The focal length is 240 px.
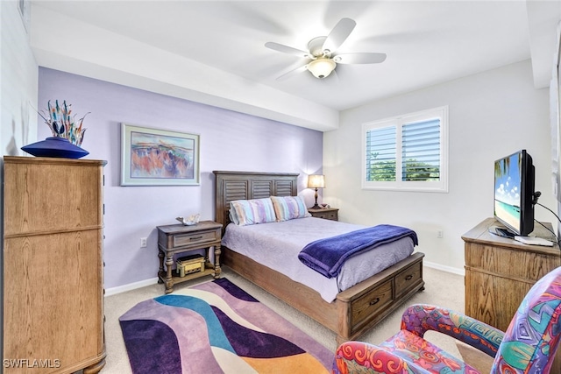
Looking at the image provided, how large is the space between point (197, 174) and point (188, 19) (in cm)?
185

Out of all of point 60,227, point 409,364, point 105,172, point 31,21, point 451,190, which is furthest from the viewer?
point 451,190

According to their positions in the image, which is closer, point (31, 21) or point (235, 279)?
point (31, 21)

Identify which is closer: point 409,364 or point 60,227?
point 409,364

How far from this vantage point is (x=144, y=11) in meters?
2.10

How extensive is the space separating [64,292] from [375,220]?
4.15m

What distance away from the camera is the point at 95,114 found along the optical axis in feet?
8.64

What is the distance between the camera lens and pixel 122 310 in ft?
7.86

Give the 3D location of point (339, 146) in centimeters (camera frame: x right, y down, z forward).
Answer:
(123, -84, 488)

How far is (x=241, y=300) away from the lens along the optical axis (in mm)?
2568

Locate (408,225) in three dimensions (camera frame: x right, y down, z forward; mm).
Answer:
(2083, 630, 3846)

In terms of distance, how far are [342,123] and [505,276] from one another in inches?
152

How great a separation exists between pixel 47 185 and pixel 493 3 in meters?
3.59

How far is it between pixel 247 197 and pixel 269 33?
7.57ft

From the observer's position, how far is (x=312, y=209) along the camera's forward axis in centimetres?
441

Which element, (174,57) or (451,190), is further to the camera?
(451,190)

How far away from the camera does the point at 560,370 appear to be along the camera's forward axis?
1223 millimetres

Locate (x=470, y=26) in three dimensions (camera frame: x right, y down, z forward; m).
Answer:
(1.81, -1.53, 2.24)

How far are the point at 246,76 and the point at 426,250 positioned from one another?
3.78 metres

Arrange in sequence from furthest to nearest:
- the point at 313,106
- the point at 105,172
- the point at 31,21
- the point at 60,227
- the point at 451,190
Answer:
the point at 313,106
the point at 451,190
the point at 105,172
the point at 31,21
the point at 60,227

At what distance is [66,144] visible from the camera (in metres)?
1.59

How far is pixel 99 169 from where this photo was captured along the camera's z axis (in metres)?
1.61

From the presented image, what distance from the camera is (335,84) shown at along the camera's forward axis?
3.52 m
